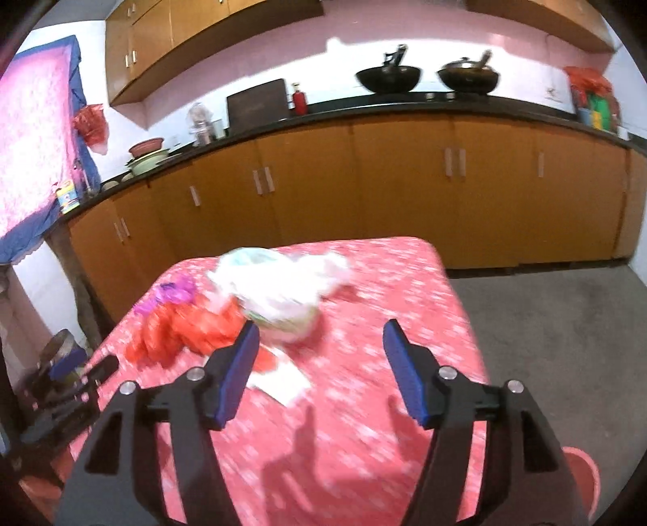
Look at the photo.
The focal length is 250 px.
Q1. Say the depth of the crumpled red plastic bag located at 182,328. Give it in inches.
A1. The crumpled red plastic bag located at 182,328 sits about 9.5 inches away.

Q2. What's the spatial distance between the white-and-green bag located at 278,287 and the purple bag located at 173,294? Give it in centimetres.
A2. About 19.5 centimetres.

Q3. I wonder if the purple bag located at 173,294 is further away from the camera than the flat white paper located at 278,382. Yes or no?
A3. yes

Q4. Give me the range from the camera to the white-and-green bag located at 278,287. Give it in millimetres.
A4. Somewhere near 224 millimetres.

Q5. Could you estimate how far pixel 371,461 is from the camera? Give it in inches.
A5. About 5.5 inches.

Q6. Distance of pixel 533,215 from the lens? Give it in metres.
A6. Approximately 0.766 metres.

